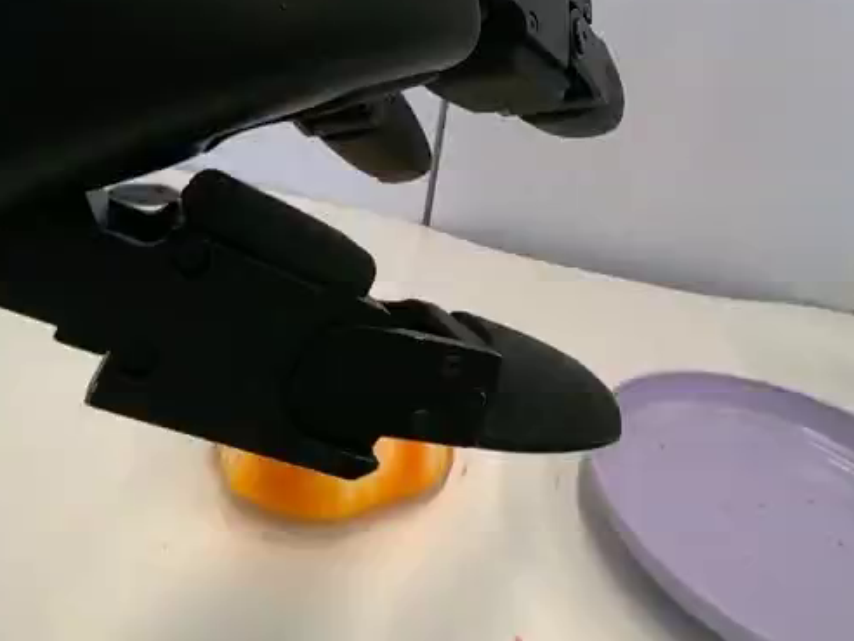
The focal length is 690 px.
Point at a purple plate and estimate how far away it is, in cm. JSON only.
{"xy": [787, 520], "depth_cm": 33.0}
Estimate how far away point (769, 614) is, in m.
0.28
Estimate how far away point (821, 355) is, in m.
0.54
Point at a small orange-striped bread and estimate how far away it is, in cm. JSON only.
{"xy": [413, 469], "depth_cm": 30.6}
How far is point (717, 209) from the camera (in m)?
0.62
